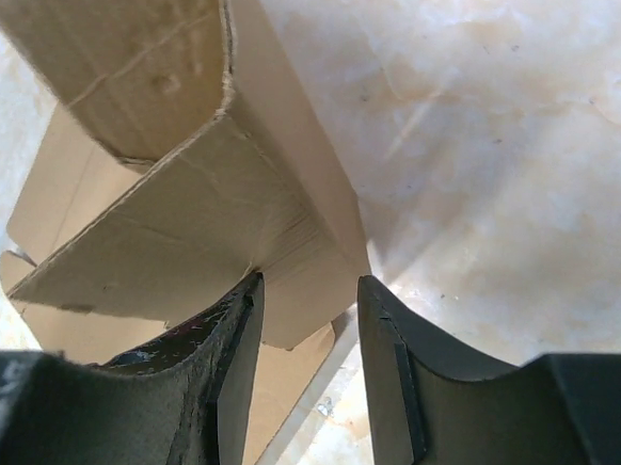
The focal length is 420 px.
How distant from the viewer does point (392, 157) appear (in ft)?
0.834

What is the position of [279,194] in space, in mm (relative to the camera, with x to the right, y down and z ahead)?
(-9, -11, 124)

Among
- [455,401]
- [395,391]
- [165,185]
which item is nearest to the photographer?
[455,401]

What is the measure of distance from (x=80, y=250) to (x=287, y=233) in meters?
0.062

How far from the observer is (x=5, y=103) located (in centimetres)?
48.7

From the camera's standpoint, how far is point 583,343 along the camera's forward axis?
0.201 metres

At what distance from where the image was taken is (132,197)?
0.106 meters

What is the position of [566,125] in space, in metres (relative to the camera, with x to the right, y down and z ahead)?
(0.130, -0.055, 0.209)

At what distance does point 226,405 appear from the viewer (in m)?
0.089

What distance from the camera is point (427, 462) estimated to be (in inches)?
2.63

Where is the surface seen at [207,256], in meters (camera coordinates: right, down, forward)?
(-0.034, 0.008, 0.138)

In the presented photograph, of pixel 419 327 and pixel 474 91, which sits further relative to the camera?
pixel 474 91

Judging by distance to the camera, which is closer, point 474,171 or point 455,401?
point 455,401

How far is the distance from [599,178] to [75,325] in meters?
0.425

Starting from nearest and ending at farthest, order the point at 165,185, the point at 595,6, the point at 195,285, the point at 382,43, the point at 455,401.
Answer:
the point at 455,401 → the point at 165,185 → the point at 195,285 → the point at 595,6 → the point at 382,43

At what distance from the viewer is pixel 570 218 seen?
0.676ft

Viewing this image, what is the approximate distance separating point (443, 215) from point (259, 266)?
5.02 inches

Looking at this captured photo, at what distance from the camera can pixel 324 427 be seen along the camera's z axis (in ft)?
0.872

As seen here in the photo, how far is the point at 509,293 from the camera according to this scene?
21.8cm

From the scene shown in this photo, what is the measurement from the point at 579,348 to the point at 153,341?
0.668 feet

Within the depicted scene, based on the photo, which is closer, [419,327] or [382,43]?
[419,327]

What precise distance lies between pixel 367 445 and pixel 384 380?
186mm

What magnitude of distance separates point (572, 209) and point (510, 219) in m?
0.029
